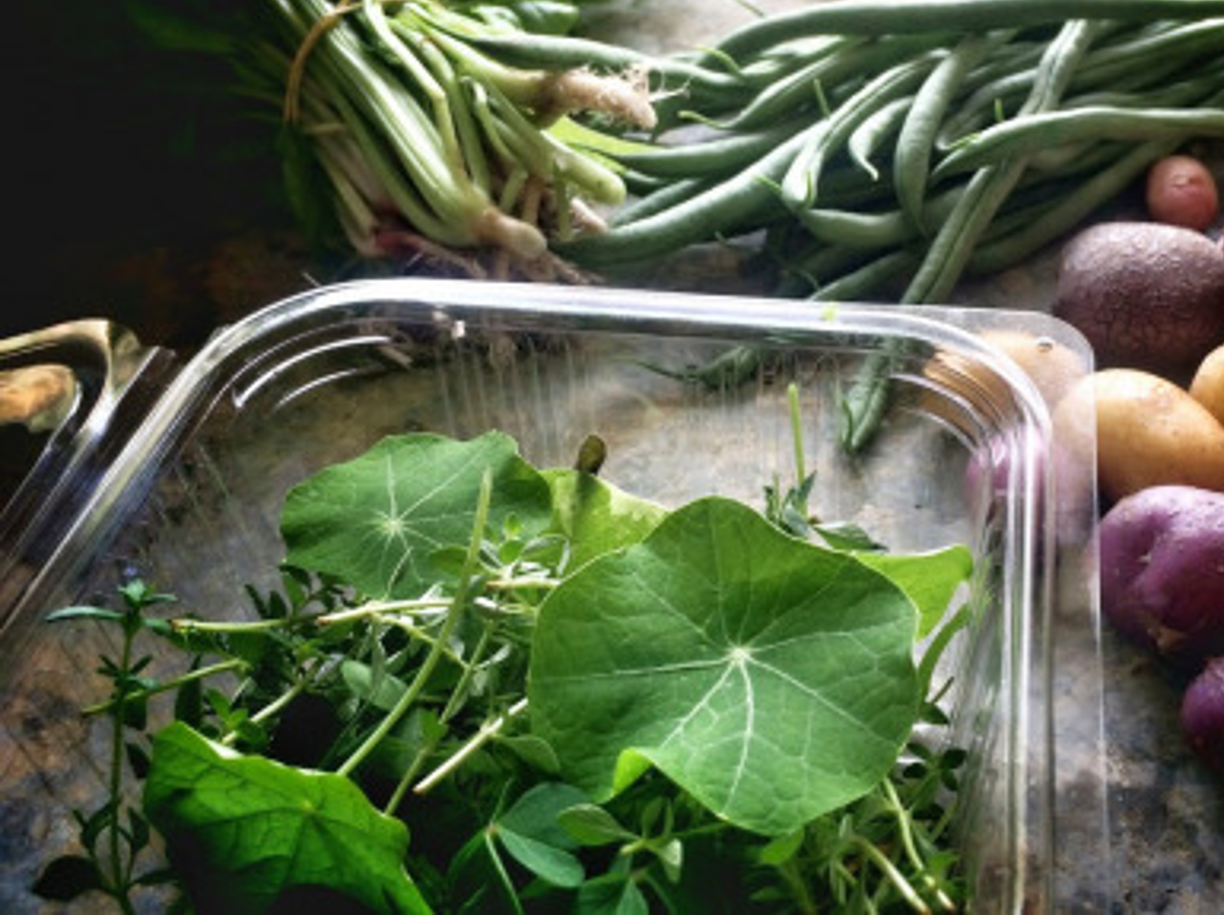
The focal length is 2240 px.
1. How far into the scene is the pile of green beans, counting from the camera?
Estimated at 71.8 cm.
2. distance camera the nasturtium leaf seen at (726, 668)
45.6 cm from the camera.
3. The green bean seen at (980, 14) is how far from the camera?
That's 70.2 cm.
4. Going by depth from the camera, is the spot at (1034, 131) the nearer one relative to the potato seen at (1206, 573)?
No
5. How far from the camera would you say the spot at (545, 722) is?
Estimated at 45.1 cm.
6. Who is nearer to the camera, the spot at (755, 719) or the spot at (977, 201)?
Should be the spot at (755, 719).
